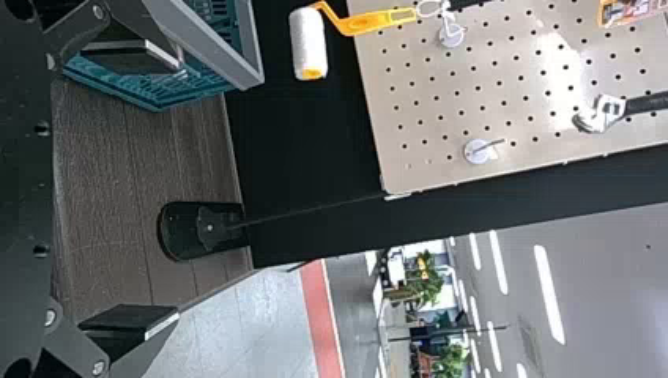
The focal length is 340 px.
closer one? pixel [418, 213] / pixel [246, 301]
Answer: Pixel [418, 213]
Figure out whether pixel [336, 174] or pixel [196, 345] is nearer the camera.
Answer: Pixel [336, 174]
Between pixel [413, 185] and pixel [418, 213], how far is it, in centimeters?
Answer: ~9.0cm
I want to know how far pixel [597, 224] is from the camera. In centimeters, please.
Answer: ~301.1cm
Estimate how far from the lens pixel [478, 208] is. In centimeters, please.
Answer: ~54.2cm
